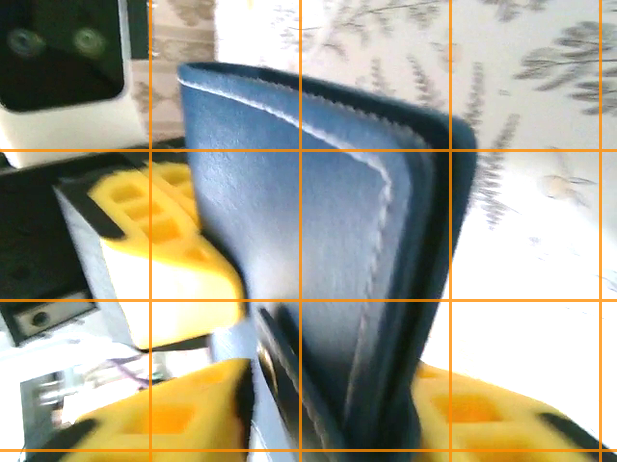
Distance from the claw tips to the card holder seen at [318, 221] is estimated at 5 cm.
